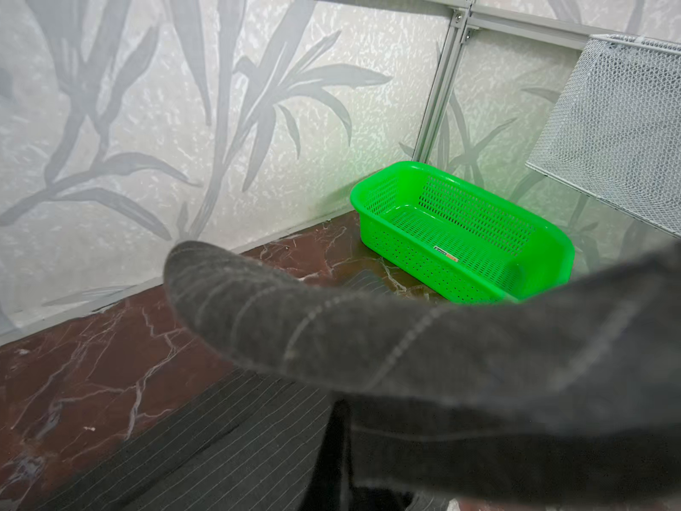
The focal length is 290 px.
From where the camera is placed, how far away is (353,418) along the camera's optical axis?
0.267ft

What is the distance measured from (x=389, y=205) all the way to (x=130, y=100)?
476mm

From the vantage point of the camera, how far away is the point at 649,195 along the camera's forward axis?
384 millimetres

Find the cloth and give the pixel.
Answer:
(431, 349)

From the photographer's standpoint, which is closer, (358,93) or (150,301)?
(150,301)

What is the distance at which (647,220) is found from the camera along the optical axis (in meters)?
0.39

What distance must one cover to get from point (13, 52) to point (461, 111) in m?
0.71

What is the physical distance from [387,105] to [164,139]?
0.43 metres

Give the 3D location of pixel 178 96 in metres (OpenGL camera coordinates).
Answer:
(-0.207, 0.190, -0.375)

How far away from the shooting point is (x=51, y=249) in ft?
1.25

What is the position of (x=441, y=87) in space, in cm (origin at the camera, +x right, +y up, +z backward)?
(23.1, 35.6, -64.0)

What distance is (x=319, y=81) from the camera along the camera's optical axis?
1.590ft

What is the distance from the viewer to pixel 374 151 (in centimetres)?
66.4

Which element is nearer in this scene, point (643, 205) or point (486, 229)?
point (643, 205)

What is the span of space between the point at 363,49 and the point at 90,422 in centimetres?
62.1

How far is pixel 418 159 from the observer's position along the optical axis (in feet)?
2.46

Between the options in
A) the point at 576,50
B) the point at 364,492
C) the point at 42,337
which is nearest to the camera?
the point at 364,492

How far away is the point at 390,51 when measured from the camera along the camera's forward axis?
53.7 centimetres
